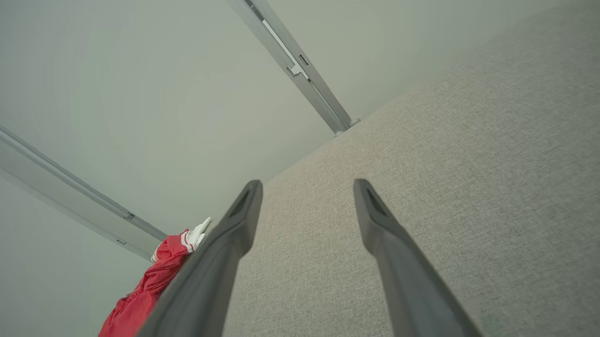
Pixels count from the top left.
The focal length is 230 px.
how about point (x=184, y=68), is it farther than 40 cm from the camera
yes
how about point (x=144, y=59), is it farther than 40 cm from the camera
yes
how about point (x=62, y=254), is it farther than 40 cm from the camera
yes
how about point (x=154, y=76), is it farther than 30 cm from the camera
yes
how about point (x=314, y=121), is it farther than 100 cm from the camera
no
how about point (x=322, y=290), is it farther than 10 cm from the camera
yes
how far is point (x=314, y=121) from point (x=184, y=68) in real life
41.2 cm
